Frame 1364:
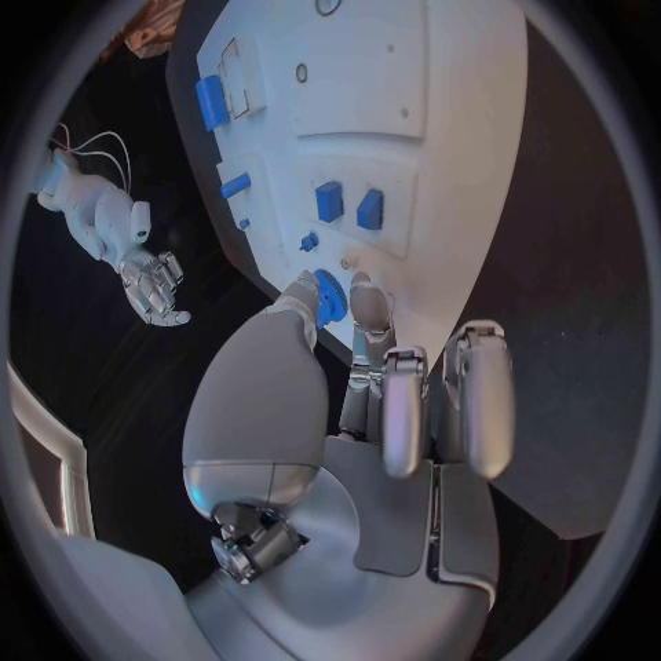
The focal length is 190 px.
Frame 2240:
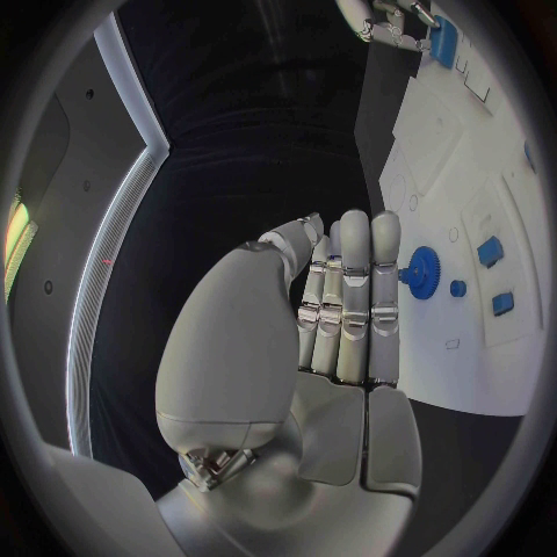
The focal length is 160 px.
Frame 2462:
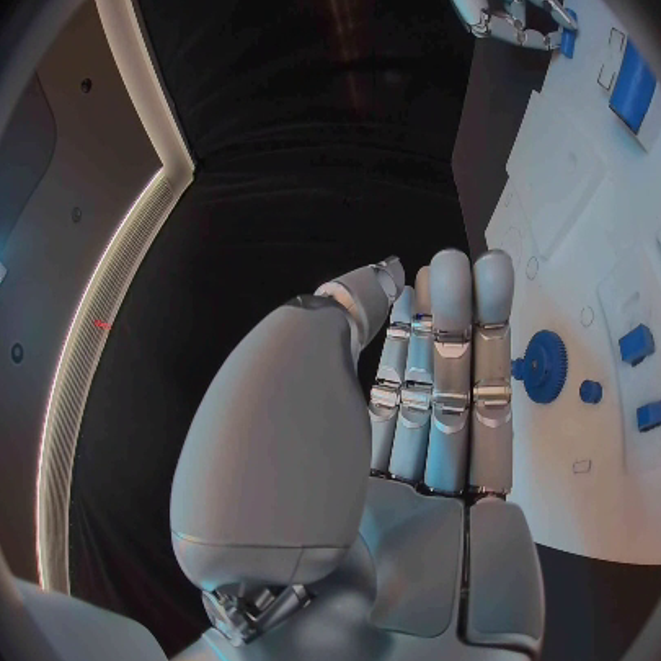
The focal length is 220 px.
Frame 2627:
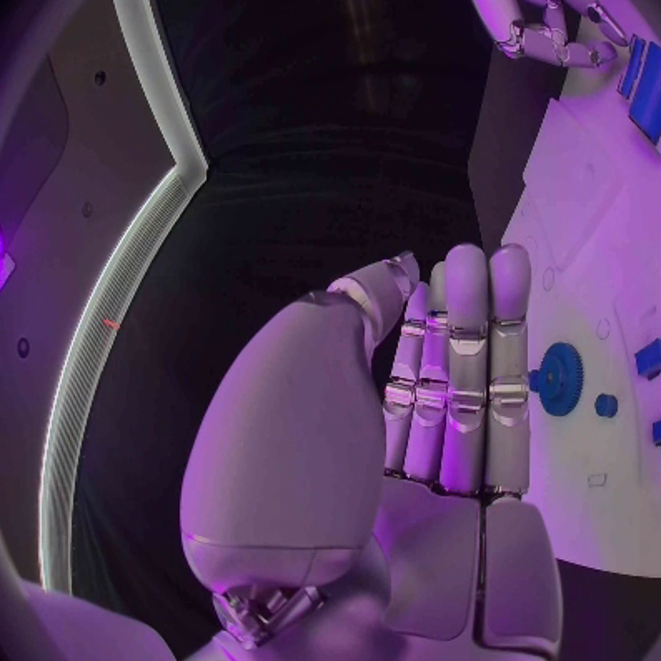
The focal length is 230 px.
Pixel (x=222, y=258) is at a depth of 41 inches.
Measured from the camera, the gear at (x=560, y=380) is 5 inches away.
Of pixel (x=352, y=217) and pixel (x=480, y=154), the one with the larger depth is pixel (x=352, y=217).
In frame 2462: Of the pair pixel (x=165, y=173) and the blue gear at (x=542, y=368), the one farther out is pixel (x=165, y=173).
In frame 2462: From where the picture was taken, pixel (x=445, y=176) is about 35 inches away.
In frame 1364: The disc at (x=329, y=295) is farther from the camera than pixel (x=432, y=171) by 5 inches.
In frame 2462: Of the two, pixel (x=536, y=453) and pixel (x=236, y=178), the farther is pixel (x=236, y=178).
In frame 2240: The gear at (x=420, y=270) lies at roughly 6 inches from the camera.
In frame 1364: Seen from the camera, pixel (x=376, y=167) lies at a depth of 4 inches.
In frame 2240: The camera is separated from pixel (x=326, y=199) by 31 inches.
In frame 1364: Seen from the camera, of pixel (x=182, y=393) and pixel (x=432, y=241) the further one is pixel (x=182, y=393).
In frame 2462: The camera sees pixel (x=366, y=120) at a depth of 36 inches.
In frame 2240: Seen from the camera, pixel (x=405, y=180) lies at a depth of 8 inches.
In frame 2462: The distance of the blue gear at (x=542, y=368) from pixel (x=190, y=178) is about 76 inches.
